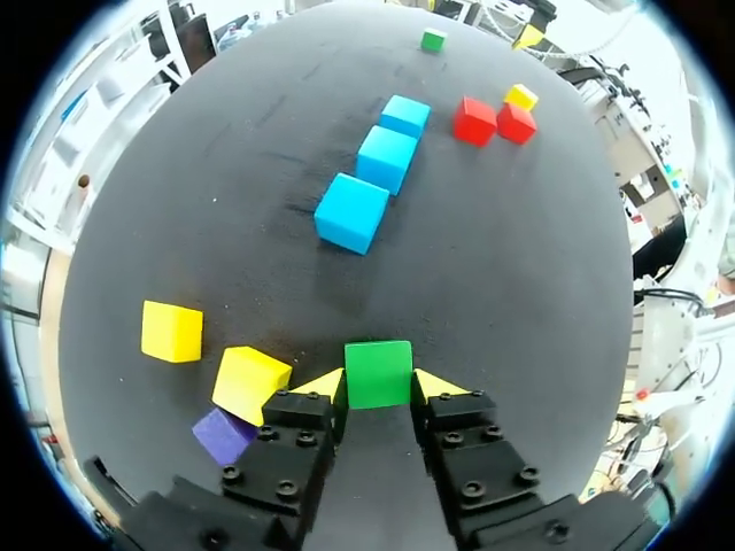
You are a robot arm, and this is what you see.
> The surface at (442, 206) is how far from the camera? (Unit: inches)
6.3
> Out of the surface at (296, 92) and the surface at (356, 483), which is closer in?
surface at (356, 483)
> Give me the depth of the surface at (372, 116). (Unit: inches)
6.8
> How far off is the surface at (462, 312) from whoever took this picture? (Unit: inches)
5.8
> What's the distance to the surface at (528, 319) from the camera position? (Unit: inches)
6.0
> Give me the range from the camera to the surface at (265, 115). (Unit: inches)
6.4
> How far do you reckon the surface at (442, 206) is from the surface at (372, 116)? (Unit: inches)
4.0
